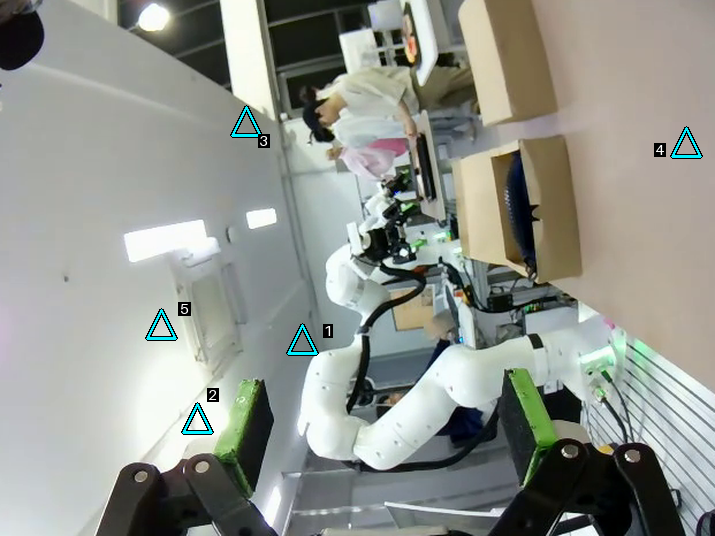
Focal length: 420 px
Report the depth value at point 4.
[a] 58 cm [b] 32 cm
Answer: [b] 32 cm
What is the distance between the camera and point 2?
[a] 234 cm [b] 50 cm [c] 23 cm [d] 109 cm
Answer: [a] 234 cm
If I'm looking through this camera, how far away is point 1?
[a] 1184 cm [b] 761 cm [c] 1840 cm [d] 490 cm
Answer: [d] 490 cm
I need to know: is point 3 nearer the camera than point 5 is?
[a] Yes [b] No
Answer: [b] No
